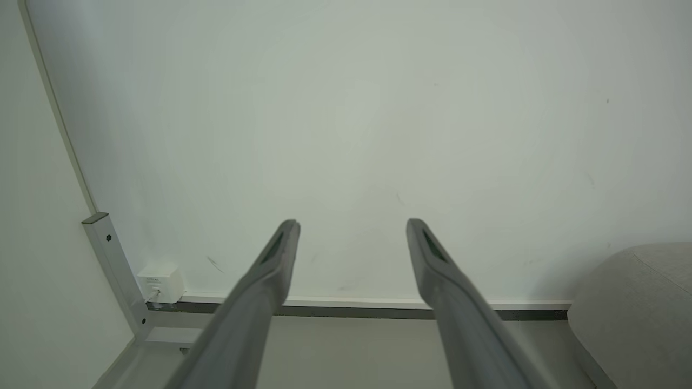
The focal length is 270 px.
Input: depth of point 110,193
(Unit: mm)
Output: It's about 619 mm away.
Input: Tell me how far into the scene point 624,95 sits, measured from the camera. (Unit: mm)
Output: It's 498 mm away.
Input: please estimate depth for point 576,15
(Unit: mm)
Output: The camera is 448 mm from point 576,15.
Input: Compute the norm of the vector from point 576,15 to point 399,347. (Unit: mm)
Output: My estimate is 799 mm.
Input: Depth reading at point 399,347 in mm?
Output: Around 675 mm.
